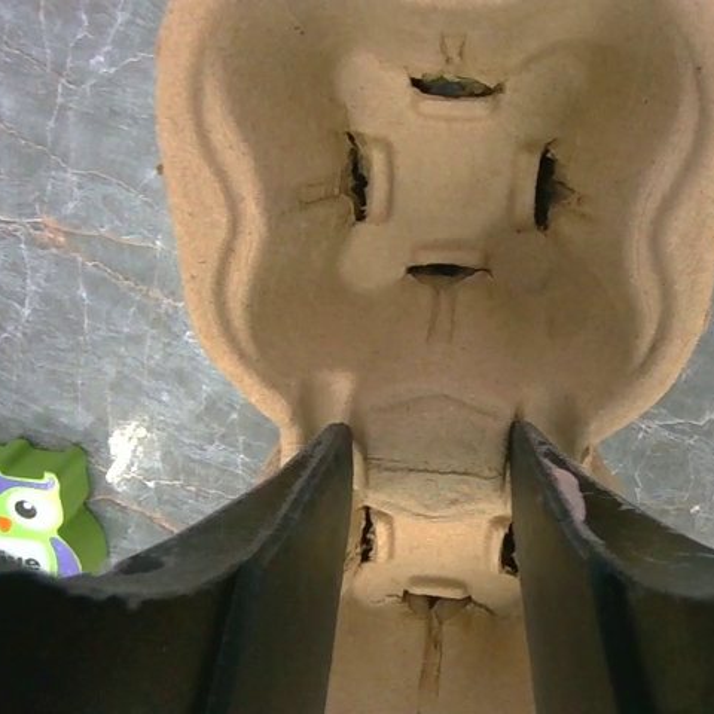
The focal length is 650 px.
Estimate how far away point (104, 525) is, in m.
0.254
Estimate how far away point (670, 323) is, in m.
0.124
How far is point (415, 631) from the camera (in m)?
0.202
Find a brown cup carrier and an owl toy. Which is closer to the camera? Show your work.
Brown cup carrier: pixel (451, 162), depth ~ 15.4 cm
Owl toy: pixel (8, 487), depth ~ 22.6 cm
Compare the depths: 15.4 < 22.6
Closer to the camera: brown cup carrier
